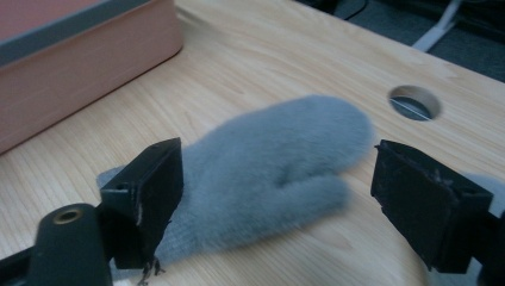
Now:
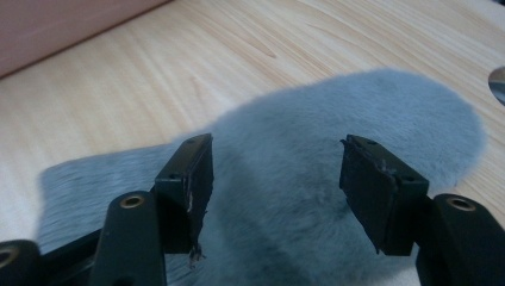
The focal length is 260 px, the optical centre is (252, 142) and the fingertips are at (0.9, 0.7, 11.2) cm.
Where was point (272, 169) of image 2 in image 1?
[237, 169]
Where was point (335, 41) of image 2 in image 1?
[284, 78]
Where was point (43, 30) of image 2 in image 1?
[84, 89]
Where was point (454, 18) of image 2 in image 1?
[367, 55]
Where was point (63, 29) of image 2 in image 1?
[96, 87]
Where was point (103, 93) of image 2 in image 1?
[125, 127]
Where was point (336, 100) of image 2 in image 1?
[275, 117]
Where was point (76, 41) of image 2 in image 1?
[104, 94]
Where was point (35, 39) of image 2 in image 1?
[78, 96]
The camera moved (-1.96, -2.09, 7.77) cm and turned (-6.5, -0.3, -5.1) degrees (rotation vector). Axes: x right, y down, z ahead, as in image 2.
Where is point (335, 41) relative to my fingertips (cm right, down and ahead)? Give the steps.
In image 1: (284, 78)
Lens distortion: small
Corrected for the turn = (284, 78) rotated by (6.5, 0.3, 5.1) degrees = (294, 49)
Parallax in x = 294 - 335 = -41 px
Pixels from centre = 294 - 252 = 42 px
Depth = (focal length * move right - pixels from centre * move ahead) / parallax = (260 * (-1.96) - 42 * 7.77) / (-41) = (-509.6 - 326.34) / (-41) = -835.94 / (-41) = 20.4 cm
Right of the camera = (x - centre x) * depth / focal length = (335 - 252) * 20.4 / 260 = 6.5 cm
Down from the camera = (y - centre y) * depth / focal length = (41 - 142) * 20.4 / 260 = -7.9 cm
Offset = (right, down, depth) - fingertips = (6.5, -7.9, 20.4) - (0.9, 0.7, 11.2) = (5.6, -8.6, 9.2) cm
Would closing now pinch that exact spot? no
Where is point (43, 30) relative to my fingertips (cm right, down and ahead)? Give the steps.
In image 1: (84, 89)
Lens distortion: small
Corrected for the turn = (84, 89) rotated by (6.5, 0.3, 5.1) degrees = (87, 42)
Parallax in x = 87 - 43 = 44 px
Pixels from centre = 87 - 252 = -165 px
Depth = (focal length * move right - pixels from centre * move ahead) / parallax = (260 * (-1.96) - (-165) * 7.77) / 44 = (-509.6 - (-1282.05)) / 44 = 772.45 / 44 = 17.6 cm
Right of the camera = (x - centre x) * depth / focal length = (43 - 252) * 17.6 / 260 = -14.1 cm
Down from the camera = (y - centre y) * depth / focal length = (30 - 142) * 17.6 / 260 = -7.6 cm
Offset = (right, down, depth) - fingertips = (-14.1, -7.6, 17.6) - (0.9, 0.7, 11.2) = (-15.0, -8.3, 6.4) cm
Would closing now pinch that exact spot? no
